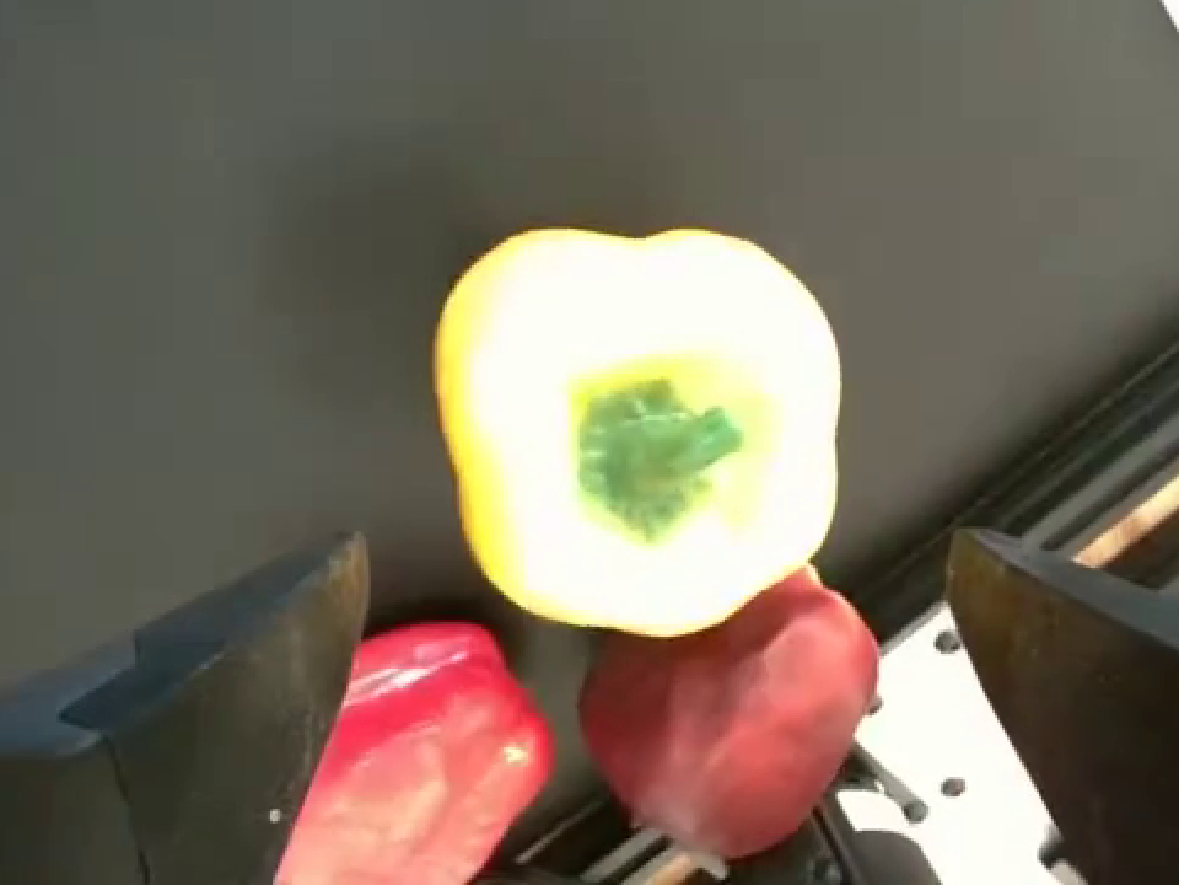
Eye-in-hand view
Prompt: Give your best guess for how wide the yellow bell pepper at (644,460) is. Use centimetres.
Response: 6.8 cm

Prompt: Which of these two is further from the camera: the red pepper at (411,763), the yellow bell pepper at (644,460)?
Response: the red pepper

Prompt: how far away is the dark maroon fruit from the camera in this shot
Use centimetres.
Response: 18.7 cm

